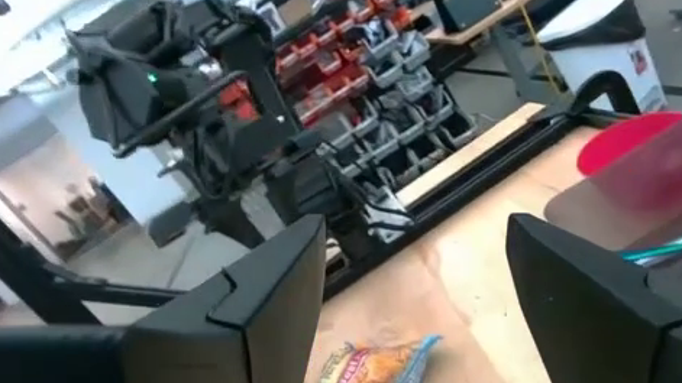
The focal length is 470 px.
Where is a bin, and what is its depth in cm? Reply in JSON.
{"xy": [591, 39], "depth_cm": 194.3}
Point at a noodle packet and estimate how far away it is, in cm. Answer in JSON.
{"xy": [369, 375], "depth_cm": 41.2}
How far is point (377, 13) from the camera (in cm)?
220.6
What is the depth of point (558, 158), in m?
0.635
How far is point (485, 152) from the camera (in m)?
0.727
